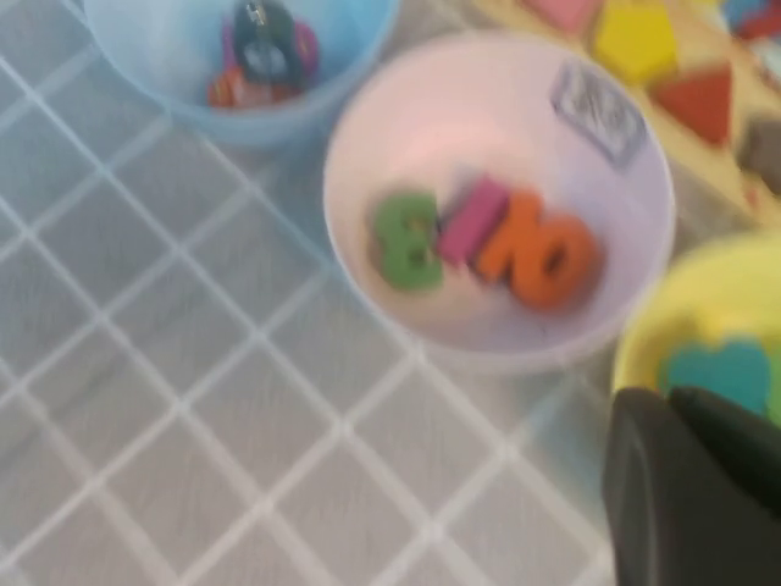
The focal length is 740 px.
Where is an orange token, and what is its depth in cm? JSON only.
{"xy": [549, 255], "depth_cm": 28.8}
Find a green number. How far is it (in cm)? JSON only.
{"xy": [405, 220], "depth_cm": 29.4}
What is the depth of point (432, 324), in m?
0.289
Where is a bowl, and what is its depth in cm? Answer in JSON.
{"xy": [467, 106], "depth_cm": 30.0}
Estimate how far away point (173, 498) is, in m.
0.271
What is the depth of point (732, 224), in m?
0.300
